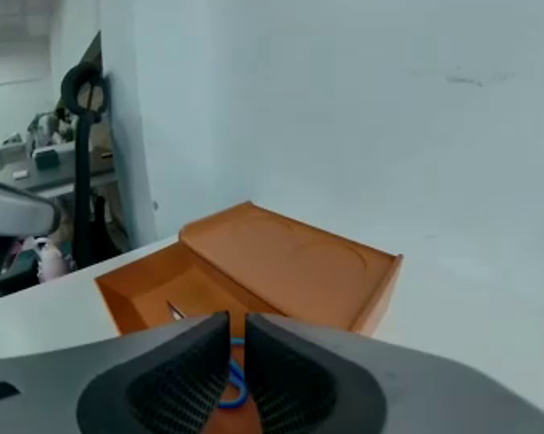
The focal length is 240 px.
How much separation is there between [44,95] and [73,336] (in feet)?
20.224

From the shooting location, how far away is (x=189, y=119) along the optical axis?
2.060ft

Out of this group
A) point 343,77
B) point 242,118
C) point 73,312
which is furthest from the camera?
point 242,118

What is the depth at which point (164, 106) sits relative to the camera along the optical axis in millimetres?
563

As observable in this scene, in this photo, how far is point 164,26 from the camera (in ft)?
1.582

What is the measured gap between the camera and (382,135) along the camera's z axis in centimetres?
40.0

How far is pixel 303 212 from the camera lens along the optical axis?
22.46 inches

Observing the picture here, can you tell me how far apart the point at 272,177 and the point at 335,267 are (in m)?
0.353

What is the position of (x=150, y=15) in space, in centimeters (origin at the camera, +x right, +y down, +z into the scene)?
(-29.4, -51.5, 44.4)

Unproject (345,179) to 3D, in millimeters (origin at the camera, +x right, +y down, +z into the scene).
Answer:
(145, -72, 473)

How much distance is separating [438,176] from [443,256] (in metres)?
0.141

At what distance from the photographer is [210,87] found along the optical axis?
62.6 cm

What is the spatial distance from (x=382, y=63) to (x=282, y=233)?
327mm

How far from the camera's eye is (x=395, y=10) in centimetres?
30.0

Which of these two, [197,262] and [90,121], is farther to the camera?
[90,121]

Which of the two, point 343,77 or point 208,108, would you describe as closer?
point 343,77

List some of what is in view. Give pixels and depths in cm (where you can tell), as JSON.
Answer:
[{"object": "blue handle", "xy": [232, 386]}, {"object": "box", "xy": [280, 261], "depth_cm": 29.0}]

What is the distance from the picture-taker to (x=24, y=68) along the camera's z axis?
9.439 feet
